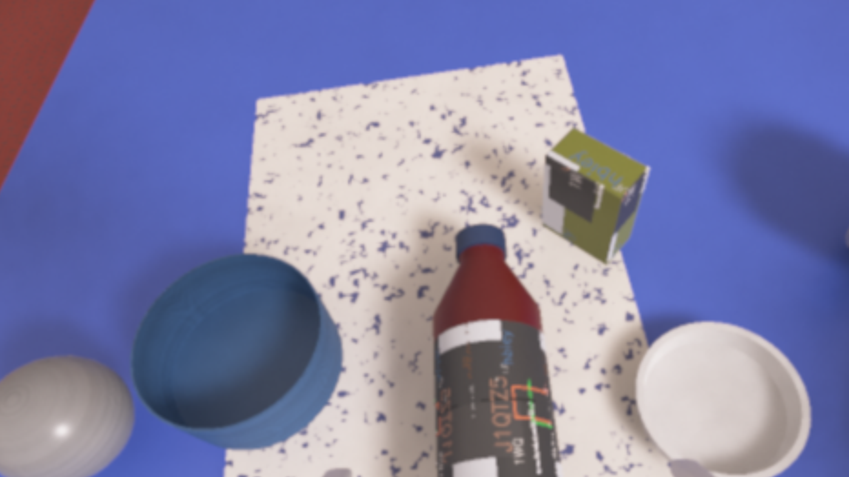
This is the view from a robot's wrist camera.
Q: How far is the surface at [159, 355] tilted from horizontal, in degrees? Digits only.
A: 88
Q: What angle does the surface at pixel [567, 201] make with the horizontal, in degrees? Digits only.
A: 90
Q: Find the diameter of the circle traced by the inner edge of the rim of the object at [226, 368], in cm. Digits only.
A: 9.9
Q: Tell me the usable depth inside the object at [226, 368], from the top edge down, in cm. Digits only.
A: 3.8
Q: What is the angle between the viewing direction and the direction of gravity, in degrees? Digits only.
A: 35
